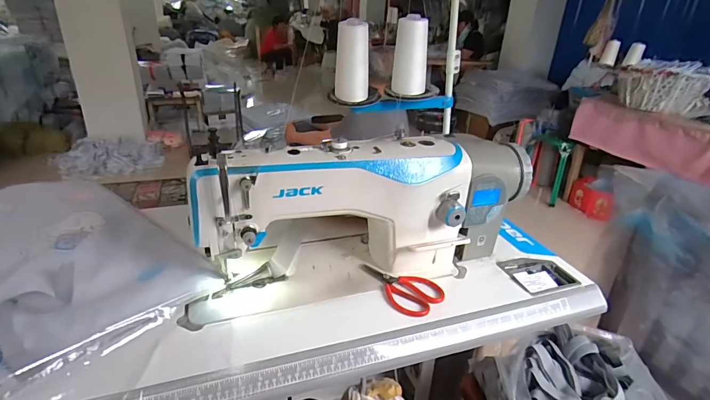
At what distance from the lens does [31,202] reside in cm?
85.4

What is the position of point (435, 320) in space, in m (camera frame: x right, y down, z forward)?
(0.122, 0.183, 0.605)

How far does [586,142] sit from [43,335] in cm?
279.7

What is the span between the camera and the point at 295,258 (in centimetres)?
73.7

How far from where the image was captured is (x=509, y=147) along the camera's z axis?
73.2cm

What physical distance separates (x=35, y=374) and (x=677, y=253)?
43.02 inches

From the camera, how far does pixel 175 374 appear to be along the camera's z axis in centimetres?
51.2

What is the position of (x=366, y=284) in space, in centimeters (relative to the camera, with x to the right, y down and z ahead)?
(2.1, 14.8, 69.3)

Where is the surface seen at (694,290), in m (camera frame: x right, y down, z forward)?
(0.665, 0.178, 0.778)

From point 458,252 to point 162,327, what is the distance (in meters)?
0.51

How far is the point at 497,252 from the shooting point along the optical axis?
79.0cm

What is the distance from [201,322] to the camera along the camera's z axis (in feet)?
1.93

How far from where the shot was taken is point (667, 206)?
0.82 meters

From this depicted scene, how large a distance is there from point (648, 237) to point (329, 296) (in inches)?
27.94

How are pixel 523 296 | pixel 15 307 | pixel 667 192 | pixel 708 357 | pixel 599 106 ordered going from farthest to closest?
pixel 599 106 > pixel 667 192 > pixel 708 357 > pixel 523 296 > pixel 15 307

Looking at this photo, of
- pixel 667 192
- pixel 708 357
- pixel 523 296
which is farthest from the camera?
pixel 667 192

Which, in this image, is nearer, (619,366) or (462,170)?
(462,170)

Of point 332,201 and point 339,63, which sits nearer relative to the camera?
point 332,201

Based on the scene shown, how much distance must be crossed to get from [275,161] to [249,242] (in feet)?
0.40

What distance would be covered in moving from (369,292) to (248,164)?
294 millimetres

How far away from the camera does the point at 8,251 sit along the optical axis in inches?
28.01

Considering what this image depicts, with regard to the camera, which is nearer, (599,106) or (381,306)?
(381,306)

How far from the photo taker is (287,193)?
0.59m
